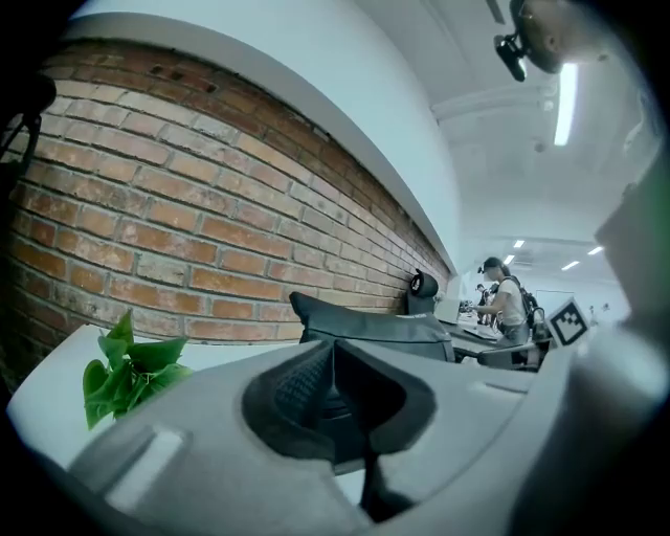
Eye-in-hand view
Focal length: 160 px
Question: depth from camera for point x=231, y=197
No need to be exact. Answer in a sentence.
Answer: From where the picture was taken, point x=231, y=197 is about 32 centimetres away.

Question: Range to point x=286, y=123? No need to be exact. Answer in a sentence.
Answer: The camera sees point x=286, y=123 at a depth of 37 centimetres.

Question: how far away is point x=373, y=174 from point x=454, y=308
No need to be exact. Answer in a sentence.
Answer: From point x=454, y=308 to point x=373, y=174 it is 151 centimetres.

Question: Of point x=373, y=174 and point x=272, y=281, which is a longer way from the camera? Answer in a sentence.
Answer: Looking at point x=373, y=174 and point x=272, y=281, the one further back is point x=373, y=174.

